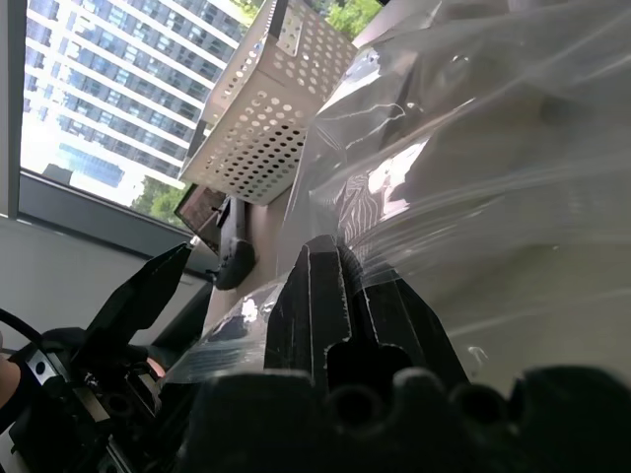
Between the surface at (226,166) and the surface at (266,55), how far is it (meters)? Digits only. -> 0.171
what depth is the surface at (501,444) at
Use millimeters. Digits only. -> 48
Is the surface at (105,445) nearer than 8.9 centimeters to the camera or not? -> no
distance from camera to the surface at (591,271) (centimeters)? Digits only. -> 18.0
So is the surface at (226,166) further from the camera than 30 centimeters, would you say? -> yes
